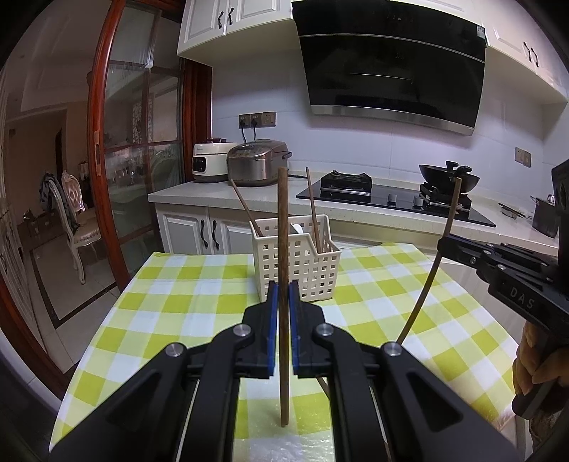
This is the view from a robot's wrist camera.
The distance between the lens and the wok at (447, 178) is 660 mm.
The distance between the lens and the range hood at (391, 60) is 659 mm.
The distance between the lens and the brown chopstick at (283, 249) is 120 mm.
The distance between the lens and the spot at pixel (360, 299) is 408 mm.
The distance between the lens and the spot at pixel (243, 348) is 71 mm.
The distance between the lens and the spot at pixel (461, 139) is 842 mm.
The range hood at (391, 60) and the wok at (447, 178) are 576 mm apart.
